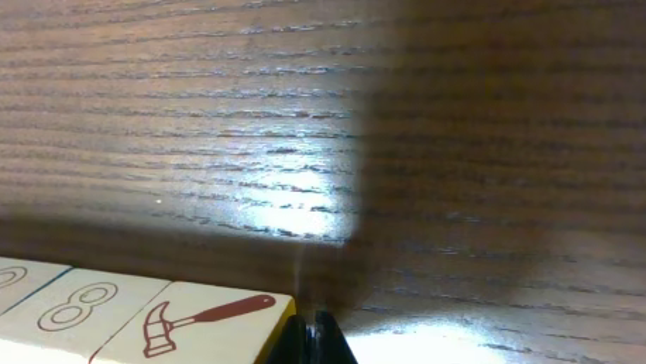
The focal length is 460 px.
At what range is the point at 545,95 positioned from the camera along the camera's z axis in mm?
74

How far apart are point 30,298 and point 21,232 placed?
2.4cm

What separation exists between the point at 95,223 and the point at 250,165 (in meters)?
0.04

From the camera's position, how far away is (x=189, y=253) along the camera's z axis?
0.338ft

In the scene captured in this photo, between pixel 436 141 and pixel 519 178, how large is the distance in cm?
1.5

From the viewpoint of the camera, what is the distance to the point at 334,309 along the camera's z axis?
0.320 ft

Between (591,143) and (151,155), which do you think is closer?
(591,143)

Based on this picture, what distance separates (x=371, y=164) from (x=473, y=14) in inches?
1.18

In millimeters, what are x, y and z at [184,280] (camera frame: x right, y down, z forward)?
(-33, 23, 106)

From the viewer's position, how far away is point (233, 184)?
3.71 inches

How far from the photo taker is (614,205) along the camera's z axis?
3.03 inches

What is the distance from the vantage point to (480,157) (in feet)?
0.26

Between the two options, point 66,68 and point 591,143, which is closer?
point 591,143

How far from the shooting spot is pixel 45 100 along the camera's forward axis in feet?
0.33

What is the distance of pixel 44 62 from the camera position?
0.318 feet

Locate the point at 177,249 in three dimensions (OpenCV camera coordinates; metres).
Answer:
(-0.034, 0.015, 0.103)

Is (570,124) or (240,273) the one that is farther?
(240,273)

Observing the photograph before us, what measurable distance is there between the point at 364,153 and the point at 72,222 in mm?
75

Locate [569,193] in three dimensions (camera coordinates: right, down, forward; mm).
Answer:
(41, 2, 78)

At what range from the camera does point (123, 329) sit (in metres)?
0.09
